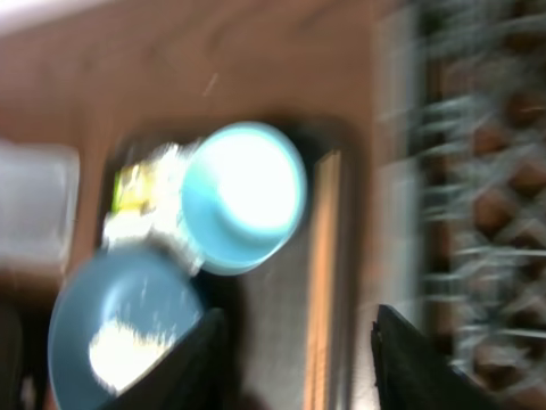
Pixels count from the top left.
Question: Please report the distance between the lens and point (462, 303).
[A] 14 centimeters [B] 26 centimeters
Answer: B

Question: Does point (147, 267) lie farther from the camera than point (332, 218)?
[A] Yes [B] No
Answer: A

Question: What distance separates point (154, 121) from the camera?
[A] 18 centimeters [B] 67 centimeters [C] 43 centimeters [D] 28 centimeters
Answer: C

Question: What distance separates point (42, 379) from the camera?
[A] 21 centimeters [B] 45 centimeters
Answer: B

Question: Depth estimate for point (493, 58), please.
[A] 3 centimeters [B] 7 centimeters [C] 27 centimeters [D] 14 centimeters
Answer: C

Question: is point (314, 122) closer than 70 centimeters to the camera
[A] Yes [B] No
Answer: A

